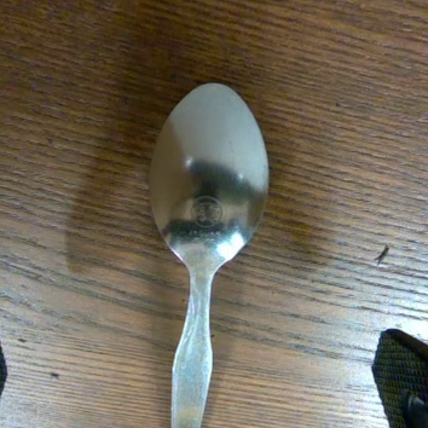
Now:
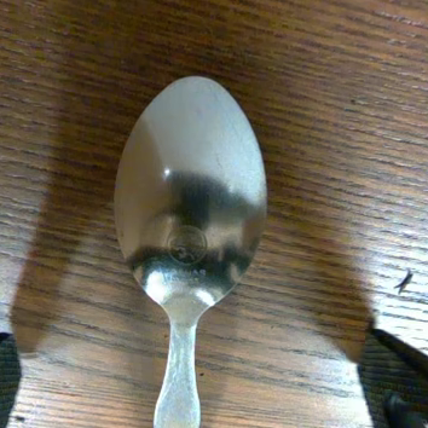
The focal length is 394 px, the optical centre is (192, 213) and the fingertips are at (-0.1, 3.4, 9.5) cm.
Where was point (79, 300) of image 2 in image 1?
[111, 267]
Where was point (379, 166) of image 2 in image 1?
[359, 156]
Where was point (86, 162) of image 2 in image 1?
[124, 150]
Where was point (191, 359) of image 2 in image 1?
[206, 311]
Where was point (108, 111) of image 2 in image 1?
[144, 110]
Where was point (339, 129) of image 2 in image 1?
[326, 126]
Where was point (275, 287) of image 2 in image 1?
[275, 257]
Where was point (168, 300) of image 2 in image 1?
[190, 257]
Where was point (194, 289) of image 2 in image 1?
[210, 248]
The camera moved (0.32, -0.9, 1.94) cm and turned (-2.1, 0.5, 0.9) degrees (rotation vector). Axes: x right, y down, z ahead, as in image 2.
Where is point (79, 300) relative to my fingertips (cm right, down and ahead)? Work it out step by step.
Same point in image 1: (111, 267)
Lens distortion: small
With the camera's turn undone = (111, 267) rotated by (2.1, -0.5, -0.9) degrees = (109, 254)
Parallax in y = 254 - 300 = -46 px
Pixels from centre = 254 - 213 = 41 px
Depth = (focal length * move down - pixels from centre * move ahead) / parallax = (394 * (-0.9) - 41 * 1.94) / (-46) = (-354.6 - 79.54) / (-46) = -434.14 / (-46) = 9.4 cm
Right of the camera = (x - centre x) * depth / focal length = (79 - 192) * 9.4 / 394 = -2.7 cm
Down from the camera = (y - centre y) * depth / focal length = (300 - 213) * 9.4 / 394 = 2.1 cm
From the fingertips = (right, down, depth) - fingertips = (-2.7, 2.1, 9.4) - (-0.1, 3.4, 9.5) = (-2.6, -1.3, -0.1) cm
Between the fingers? maybe
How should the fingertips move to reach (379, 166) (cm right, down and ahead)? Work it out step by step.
Same point in image 1: (359, 156)
Lens distortion: small
With the camera's turn undone = (359, 156) rotated by (2.1, -0.5, -0.9) degrees = (355, 139)
Parallax in y = 139 - 166 = -27 px
Pixels from centre = 139 - 213 = -74 px
Depth = (focal length * move down - pixels from centre * move ahead) / parallax = (394 * (-0.9) - (-74) * 1.94) / (-27) = (-354.6 - (-143.56)) / (-27) = -211.04 / (-27) = 7.8 cm
Right of the camera = (x - centre x) * depth / focal length = (379 - 192) * 7.8 / 394 = 3.7 cm
Down from the camera = (y - centre y) * depth / focal length = (166 - 213) * 7.8 / 394 = -0.9 cm
From the fingertips = (right, down, depth) - fingertips = (3.7, -0.9, 7.8) - (-0.1, 3.4, 9.5) = (3.8, -4.3, -1.7) cm
Between the fingers? no
